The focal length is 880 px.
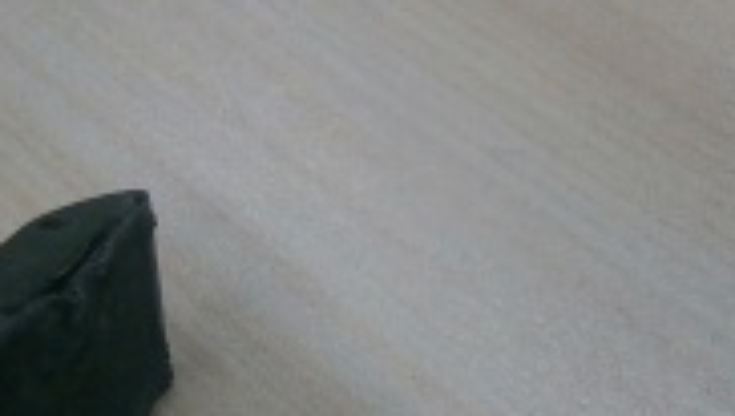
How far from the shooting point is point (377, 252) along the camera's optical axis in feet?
0.359

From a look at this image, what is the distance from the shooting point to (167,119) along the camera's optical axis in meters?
0.120

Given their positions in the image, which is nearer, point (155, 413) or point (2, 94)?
point (155, 413)

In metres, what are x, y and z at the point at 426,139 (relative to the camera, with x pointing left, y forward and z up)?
(-0.008, 0.116, 0.009)

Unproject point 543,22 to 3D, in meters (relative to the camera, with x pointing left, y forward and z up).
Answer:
(-0.025, 0.122, 0.026)

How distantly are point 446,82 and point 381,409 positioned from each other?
0.045 m

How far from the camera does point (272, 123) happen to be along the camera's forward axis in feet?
0.390

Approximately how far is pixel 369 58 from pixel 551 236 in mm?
36

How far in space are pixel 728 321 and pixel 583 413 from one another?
21 millimetres

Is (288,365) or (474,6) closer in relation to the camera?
(288,365)

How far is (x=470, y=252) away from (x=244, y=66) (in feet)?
0.136

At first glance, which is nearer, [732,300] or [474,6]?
[732,300]

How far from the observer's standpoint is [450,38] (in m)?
0.122

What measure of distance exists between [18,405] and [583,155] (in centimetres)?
7.4

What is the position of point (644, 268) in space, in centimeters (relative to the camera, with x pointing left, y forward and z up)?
(-3.4, 10.6, -0.7)

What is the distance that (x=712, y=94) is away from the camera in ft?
0.377

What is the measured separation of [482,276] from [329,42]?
0.133 feet

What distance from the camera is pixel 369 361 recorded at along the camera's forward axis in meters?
0.104

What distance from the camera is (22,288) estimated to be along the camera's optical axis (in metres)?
0.068

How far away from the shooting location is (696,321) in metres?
0.102

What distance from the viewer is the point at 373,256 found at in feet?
0.358
